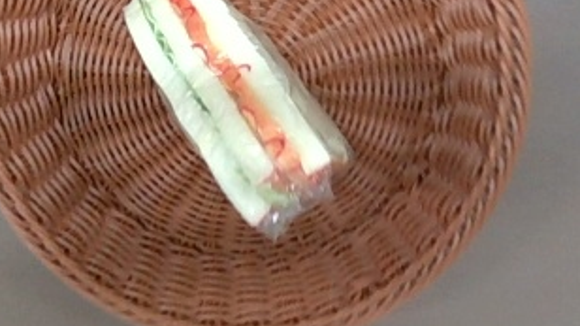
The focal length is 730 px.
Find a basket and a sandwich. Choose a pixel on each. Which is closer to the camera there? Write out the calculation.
Basket: at (394, 12), depth ~ 40.2 cm
Sandwich: at (232, 112), depth ~ 32.9 cm
Comparison: 32.9 < 40.2
Answer: sandwich
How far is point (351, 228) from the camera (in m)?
0.442
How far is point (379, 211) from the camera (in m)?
0.435
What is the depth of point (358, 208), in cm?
43.7
